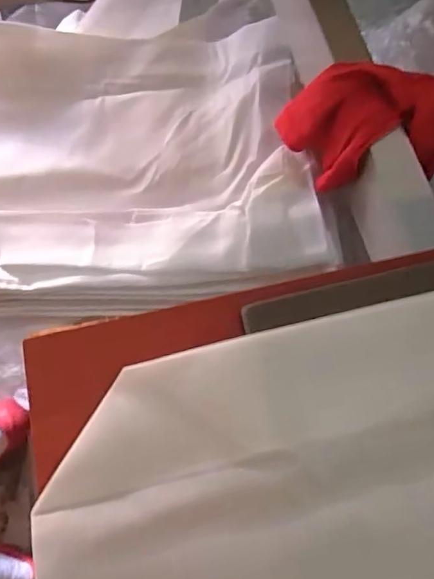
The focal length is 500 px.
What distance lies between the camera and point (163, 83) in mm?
635

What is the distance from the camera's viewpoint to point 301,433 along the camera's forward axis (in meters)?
0.267

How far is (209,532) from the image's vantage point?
0.834 ft

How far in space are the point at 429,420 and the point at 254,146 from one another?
14.87 inches

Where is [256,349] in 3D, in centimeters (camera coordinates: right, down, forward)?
(2.2, 3.3, 27.9)

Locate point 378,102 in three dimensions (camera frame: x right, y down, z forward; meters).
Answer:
(0.138, -0.161, 0.434)

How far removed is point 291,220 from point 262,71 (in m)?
0.209

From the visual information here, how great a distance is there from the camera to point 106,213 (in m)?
0.554

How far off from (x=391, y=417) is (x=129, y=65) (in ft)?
1.782

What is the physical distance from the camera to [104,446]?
26.6 centimetres

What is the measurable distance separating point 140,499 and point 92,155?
17.26 inches

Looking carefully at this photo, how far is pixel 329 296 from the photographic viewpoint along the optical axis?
0.970 ft

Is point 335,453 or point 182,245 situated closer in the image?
point 335,453

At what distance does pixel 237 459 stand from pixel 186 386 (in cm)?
4.5

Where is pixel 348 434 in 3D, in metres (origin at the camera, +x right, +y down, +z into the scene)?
(0.068, 0.075, 0.268)

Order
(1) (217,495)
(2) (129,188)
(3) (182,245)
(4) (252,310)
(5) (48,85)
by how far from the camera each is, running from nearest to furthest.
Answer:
(1) (217,495)
(4) (252,310)
(3) (182,245)
(2) (129,188)
(5) (48,85)

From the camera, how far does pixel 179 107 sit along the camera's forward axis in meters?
0.612

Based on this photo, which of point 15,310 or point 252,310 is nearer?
point 252,310

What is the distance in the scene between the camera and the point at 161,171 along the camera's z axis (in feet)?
1.901

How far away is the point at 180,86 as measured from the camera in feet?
2.079

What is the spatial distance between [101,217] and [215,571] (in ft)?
1.286

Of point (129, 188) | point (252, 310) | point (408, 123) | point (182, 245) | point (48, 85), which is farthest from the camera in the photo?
point (48, 85)

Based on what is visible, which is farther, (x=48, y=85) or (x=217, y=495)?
(x=48, y=85)
